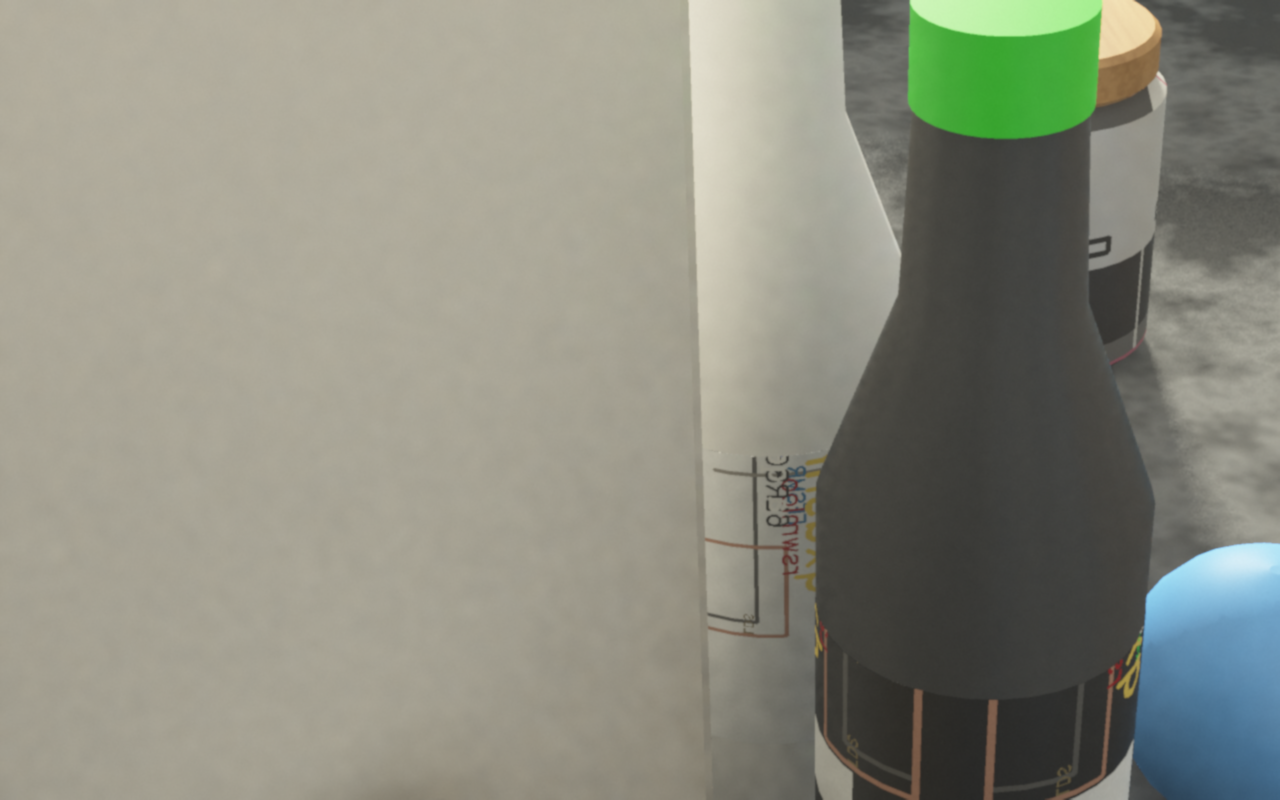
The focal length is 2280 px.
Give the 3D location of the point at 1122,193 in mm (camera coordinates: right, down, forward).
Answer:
(142, -61, 672)

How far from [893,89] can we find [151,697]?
598 mm

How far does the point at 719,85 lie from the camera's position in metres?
0.441

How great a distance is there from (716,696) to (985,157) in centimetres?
17.8

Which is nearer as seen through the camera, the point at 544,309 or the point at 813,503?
the point at 544,309

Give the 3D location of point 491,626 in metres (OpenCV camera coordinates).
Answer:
(-0.026, 0.039, 0.394)

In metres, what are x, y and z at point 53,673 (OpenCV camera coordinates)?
(-0.089, 0.041, 0.345)

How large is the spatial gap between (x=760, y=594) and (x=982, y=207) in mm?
142

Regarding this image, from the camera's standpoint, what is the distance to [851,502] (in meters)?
0.395

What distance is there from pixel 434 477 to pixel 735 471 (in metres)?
0.108

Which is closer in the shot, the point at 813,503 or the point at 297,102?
the point at 297,102

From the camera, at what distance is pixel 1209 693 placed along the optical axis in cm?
49.5

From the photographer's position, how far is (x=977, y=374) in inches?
14.79

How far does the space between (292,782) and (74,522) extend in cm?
7.0

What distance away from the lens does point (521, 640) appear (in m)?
0.399

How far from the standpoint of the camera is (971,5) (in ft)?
1.177

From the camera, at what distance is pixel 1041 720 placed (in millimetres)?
398

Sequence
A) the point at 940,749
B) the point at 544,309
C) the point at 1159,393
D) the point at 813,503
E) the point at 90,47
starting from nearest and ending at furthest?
1. the point at 90,47
2. the point at 544,309
3. the point at 940,749
4. the point at 813,503
5. the point at 1159,393

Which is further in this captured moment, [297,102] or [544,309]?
[544,309]

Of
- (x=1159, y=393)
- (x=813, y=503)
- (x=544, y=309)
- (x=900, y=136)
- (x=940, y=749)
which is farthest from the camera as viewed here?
(x=900, y=136)

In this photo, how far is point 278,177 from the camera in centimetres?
33.2

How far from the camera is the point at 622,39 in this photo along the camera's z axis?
1.174 feet

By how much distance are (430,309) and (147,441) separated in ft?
0.161
